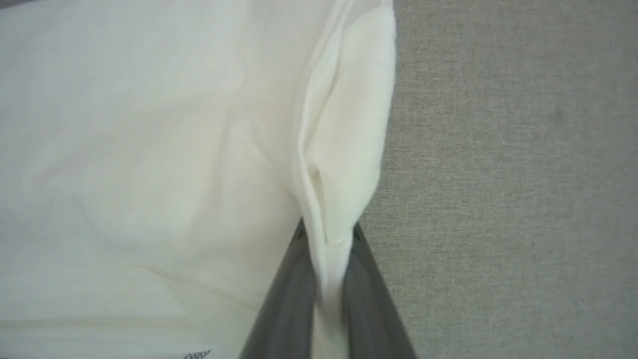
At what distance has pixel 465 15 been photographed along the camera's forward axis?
13.1cm

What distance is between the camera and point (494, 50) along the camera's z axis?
127 millimetres

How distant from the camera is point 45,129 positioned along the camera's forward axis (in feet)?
0.353

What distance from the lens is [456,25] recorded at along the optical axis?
129 mm

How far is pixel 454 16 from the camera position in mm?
131

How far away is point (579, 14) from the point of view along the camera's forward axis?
13.0 centimetres

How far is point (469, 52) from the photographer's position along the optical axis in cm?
12.8
